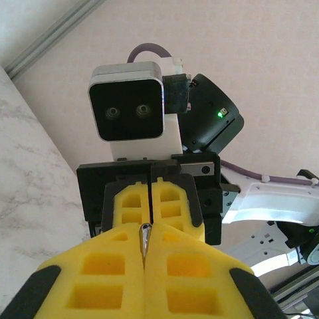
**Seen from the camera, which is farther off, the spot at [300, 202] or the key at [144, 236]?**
spot at [300, 202]

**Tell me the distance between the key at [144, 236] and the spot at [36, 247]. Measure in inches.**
16.4

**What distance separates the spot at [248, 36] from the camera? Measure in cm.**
76.3

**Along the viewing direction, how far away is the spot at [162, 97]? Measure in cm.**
14.8

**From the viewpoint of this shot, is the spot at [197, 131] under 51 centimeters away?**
Yes

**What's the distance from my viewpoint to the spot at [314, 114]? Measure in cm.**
74.8

